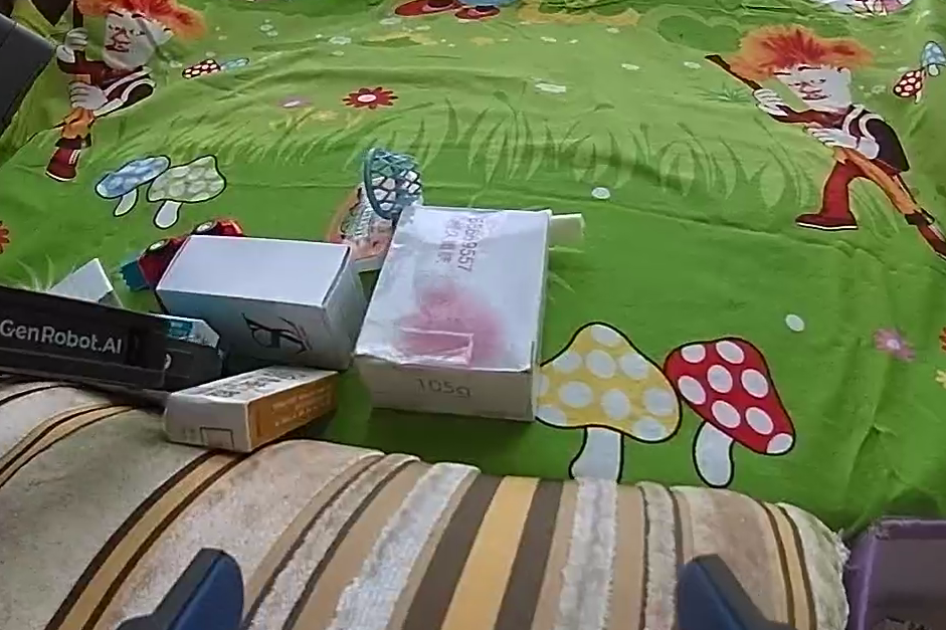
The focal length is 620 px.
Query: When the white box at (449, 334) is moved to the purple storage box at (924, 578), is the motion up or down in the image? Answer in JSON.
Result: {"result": "down"}
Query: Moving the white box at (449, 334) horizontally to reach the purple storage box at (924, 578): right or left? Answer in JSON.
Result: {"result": "right"}
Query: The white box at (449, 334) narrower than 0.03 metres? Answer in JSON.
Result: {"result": false}
